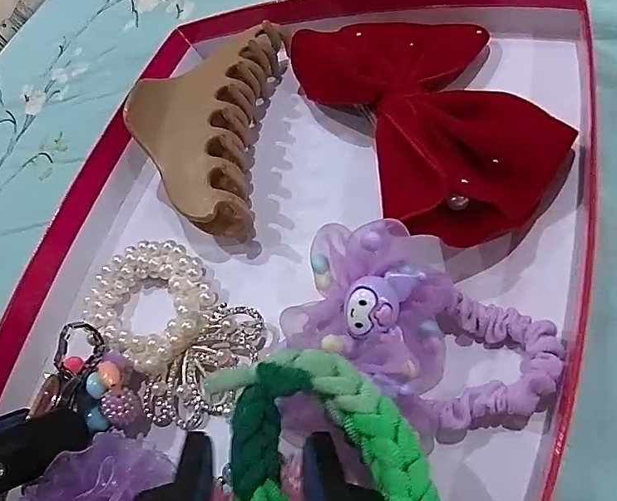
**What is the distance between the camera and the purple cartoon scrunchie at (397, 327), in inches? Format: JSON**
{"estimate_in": 4.9}

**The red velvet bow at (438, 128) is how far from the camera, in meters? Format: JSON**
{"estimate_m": 0.162}

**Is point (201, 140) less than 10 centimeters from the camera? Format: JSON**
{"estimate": false}

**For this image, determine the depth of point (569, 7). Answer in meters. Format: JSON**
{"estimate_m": 0.174}

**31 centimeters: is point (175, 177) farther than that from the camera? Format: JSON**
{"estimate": false}

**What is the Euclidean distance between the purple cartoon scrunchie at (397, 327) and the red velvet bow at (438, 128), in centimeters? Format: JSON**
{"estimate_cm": 7.3}

